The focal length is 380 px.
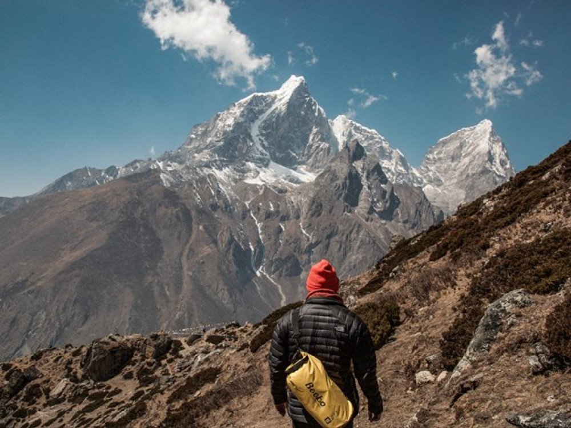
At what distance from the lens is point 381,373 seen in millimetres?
12836

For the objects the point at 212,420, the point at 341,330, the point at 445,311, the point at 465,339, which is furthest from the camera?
the point at 212,420

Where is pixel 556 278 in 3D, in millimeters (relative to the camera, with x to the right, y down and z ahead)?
(7564, 1809, 10562)

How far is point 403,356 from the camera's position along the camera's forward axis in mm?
13164

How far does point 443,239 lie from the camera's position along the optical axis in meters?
25.2

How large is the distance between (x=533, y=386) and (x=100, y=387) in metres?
47.2

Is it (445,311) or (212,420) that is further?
(212,420)

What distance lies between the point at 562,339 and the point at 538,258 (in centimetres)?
592

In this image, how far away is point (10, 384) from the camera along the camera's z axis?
47.7 metres

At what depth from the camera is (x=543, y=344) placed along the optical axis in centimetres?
825

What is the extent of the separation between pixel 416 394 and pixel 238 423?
8.11m

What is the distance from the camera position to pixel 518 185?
27.6m

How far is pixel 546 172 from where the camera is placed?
25031 mm

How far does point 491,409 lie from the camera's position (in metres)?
7.79

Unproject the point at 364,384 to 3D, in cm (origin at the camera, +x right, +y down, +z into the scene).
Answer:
(132, 286, 636)

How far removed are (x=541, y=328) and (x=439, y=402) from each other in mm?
2990

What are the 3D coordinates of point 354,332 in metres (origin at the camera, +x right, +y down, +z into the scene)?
(1.15, 1.99, 6.31)

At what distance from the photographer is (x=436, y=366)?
11.3m

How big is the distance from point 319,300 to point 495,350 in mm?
5798

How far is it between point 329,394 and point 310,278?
75.4 inches

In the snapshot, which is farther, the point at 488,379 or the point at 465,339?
the point at 465,339

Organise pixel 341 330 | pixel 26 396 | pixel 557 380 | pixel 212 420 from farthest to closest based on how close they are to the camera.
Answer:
1. pixel 26 396
2. pixel 212 420
3. pixel 557 380
4. pixel 341 330

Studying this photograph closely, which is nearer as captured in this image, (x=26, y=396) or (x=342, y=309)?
(x=342, y=309)
